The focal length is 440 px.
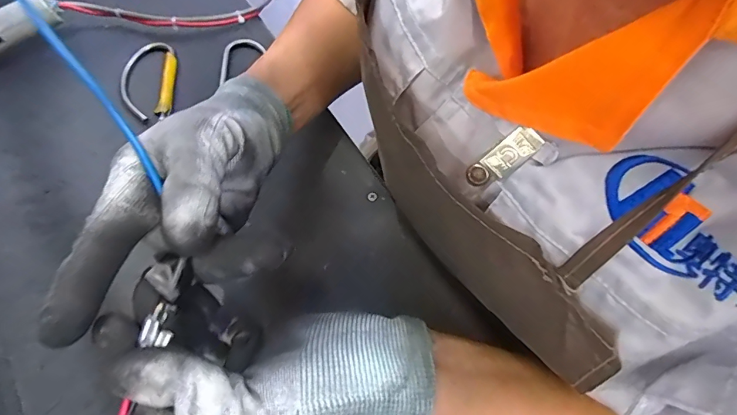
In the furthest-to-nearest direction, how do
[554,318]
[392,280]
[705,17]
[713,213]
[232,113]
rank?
[392,280]
[232,113]
[554,318]
[713,213]
[705,17]

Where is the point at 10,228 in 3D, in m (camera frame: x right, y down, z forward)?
(-0.286, 0.017, 0.349)

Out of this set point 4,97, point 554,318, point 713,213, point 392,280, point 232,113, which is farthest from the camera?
point 4,97

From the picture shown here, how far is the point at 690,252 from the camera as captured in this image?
0.461ft

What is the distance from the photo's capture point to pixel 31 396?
0.983 ft

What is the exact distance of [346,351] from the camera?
19.8 cm

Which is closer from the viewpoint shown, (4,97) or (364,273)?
(364,273)

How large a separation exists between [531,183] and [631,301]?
5.3 cm

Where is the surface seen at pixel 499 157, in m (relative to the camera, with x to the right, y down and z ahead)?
(0.053, -0.020, 0.176)

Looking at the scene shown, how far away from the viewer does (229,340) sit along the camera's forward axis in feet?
0.831

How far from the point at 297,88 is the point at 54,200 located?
23.0cm

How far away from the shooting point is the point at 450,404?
0.200m

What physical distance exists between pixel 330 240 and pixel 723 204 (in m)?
0.256

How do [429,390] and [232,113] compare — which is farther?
[232,113]

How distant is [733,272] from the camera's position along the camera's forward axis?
12.6cm

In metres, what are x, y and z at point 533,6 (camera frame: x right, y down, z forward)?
(0.069, -0.084, 0.184)

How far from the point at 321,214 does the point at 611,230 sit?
9.44 inches

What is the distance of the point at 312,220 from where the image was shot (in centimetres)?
35.4

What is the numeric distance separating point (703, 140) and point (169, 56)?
16.57 inches

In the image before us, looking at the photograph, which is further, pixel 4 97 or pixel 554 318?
pixel 4 97

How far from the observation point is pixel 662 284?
14.3cm

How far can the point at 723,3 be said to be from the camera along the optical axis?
109 millimetres

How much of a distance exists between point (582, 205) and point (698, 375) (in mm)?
67
